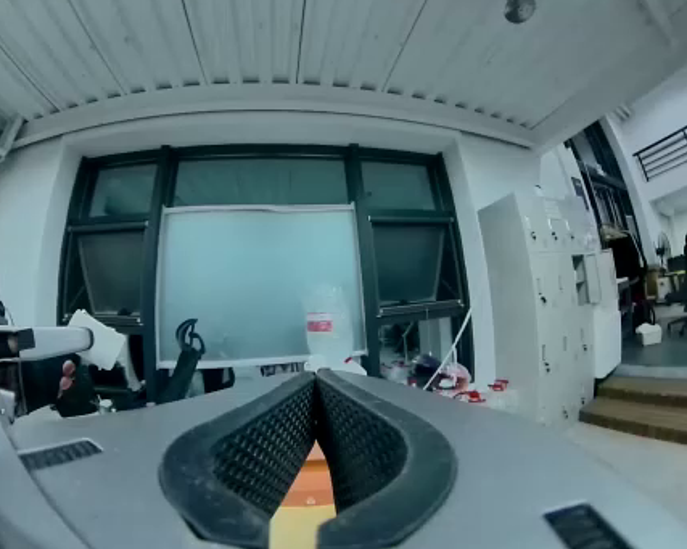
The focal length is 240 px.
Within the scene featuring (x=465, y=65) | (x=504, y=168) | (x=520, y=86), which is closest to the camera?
(x=465, y=65)

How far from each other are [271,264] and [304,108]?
1.23 metres

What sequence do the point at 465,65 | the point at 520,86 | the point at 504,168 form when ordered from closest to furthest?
the point at 465,65
the point at 520,86
the point at 504,168

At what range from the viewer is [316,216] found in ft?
6.23

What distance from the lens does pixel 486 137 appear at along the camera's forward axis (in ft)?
6.79

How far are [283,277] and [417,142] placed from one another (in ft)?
5.52

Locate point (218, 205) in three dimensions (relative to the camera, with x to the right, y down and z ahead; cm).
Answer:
(-101.5, -54.9, 176.4)

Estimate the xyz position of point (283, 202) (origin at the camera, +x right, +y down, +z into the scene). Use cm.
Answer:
(-49.6, -60.2, 192.8)

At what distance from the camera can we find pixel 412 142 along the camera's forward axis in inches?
78.27

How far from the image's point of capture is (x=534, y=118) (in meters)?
1.95

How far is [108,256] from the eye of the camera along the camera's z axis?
1.48 meters

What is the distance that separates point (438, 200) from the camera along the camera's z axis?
2262 mm

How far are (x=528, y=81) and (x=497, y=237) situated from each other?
146.3cm

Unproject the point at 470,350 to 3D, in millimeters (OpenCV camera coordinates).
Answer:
(1103, 669, 1989)

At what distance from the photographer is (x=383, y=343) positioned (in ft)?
7.57

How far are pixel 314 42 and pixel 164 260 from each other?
1.90m

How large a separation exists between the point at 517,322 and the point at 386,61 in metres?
2.09

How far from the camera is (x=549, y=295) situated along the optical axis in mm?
1422

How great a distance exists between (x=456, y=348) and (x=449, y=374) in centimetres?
46.9

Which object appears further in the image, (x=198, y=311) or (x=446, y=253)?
(x=446, y=253)

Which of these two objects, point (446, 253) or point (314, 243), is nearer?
point (314, 243)

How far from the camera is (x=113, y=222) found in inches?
55.57

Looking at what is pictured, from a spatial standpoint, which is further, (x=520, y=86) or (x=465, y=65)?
(x=520, y=86)
